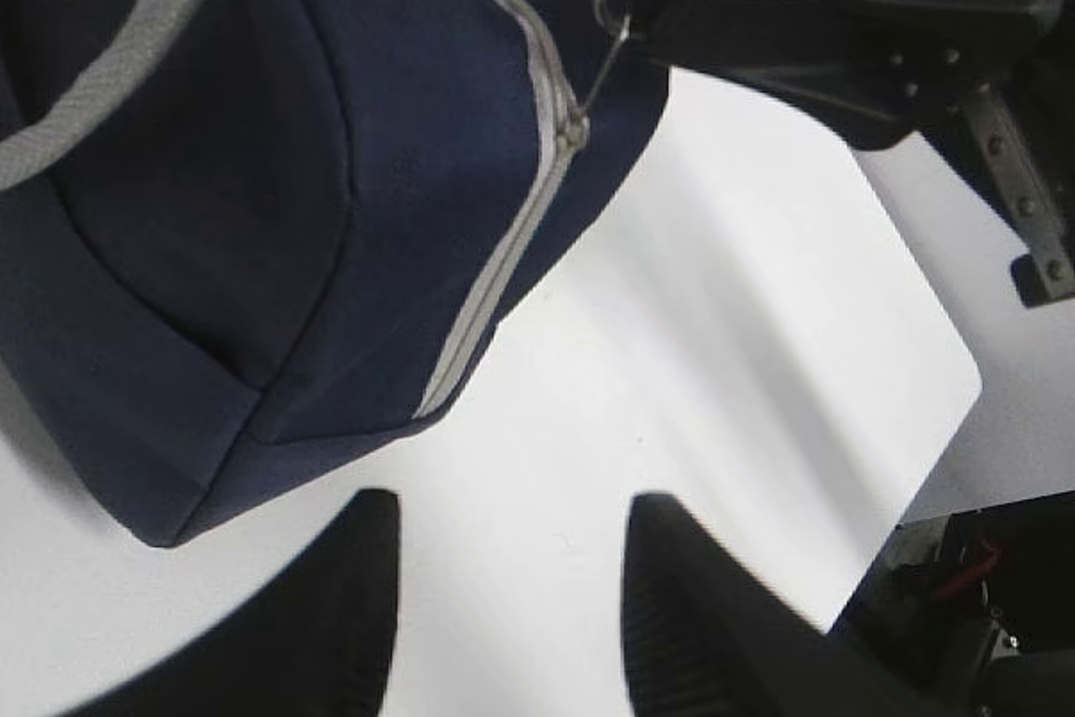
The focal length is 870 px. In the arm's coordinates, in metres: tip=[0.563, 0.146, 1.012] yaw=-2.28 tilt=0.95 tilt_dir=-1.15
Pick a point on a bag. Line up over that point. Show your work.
Bag: at (204, 216)
Going straight down, the gripper lands at: (147, 695)
Gap right in the image ≈ -0.038 m (measured in the arm's xy plane; from this camera angle, the point appears right of the landing spot)
Gap up in the image ≈ 0.090 m
Image right, in the arm's axes = (cos(yaw), sin(yaw)) = (cos(-2.28), sin(-2.28)) = (-0.651, -0.759)
Image up, in the arm's axes = (-sin(yaw), cos(yaw)) = (0.759, -0.651)
Move = gap right × image right + gap up × image up = -0.038 × (-0.651, -0.759) + 0.090 × (0.759, -0.651) = (0.093, -0.030) m
Goal = tip + move = (0.563, 0.146) + (0.093, -0.030) = (0.656, 0.116) m
Length of the move = √(0.093² + (-0.030)²) = 0.098 m
Lined up to begin with (within 0.02 m)? 0.098 ≥ 0.02, so no
